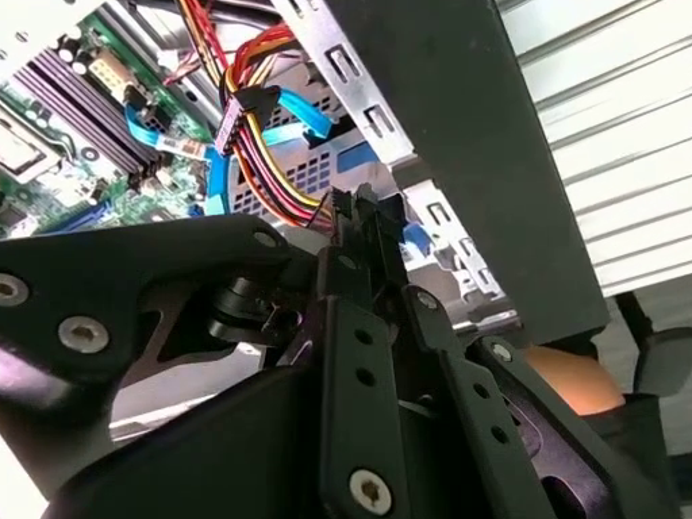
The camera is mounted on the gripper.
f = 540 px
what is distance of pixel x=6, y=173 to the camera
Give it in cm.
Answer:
37.3 cm or so.
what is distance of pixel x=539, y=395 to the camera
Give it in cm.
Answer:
10.8 cm or so.
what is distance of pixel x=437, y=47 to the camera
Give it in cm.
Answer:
14.0 cm or so.
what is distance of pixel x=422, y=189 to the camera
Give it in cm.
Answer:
18.6 cm or so.
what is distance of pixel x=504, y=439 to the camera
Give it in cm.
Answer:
8.5 cm or so.
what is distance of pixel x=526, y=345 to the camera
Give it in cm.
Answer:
25.8 cm or so.
